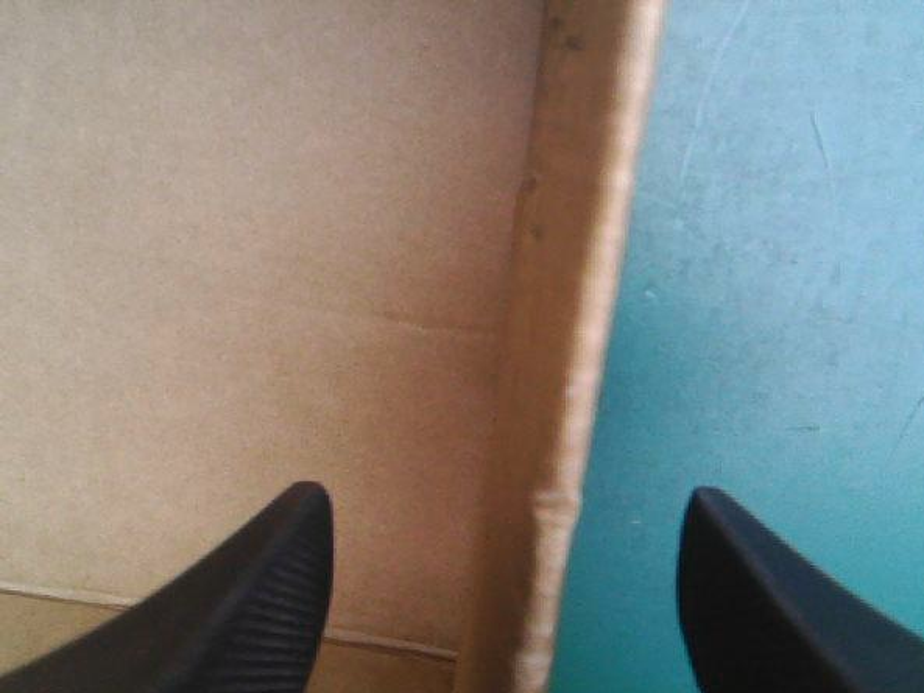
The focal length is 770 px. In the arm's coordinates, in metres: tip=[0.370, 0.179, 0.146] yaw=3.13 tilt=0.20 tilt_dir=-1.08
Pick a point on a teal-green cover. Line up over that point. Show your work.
Teal-green cover: at (801, 365)
Where the gripper would land: (525, 428)
Gap right in the image ≈ 0.062 m
Gap up in the image ≈ 0.017 m
Image right, in the arm's axes = (cos(yaw), sin(yaw)) = (cos(3.13), sin(3.13)) = (-1.000, 0.012)
Image up, in the arm's axes = (-sin(yaw), cos(yaw)) = (-0.012, -1.000)
Move = gap right * image right + gap up * image up = 0.062 * (-1.000, 0.012) + 0.017 * (-0.012, -1.000) = (-0.062, -0.016) m
Target = tip + move = (0.370, 0.179) + (-0.062, -0.016) = (0.308, 0.163) m
Length of the move = sqrt((-0.062)^2 + (-0.016)^2) = 0.064 m
Lined up before moving (within 0.02 m)? 0.064 >= 0.02, so no
